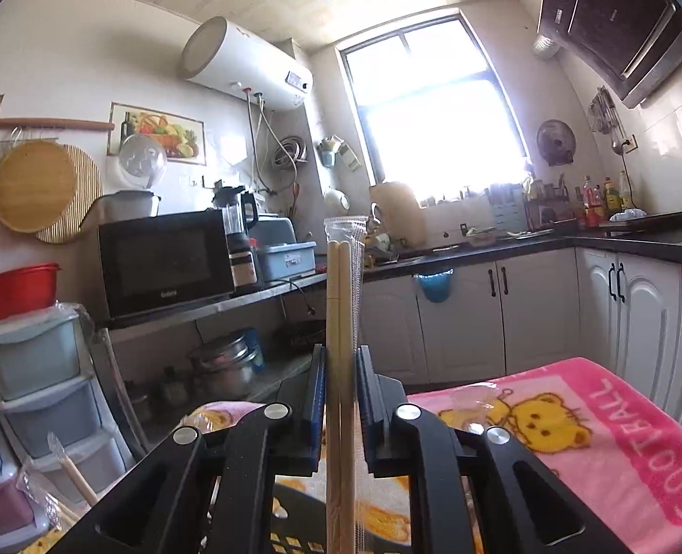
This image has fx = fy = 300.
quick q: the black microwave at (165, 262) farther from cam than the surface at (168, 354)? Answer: No
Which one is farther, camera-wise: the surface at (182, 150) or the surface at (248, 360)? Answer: The surface at (182, 150)
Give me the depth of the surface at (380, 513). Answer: 9.1 inches
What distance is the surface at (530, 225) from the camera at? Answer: 58.1 inches
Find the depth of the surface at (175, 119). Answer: 46.7 inches
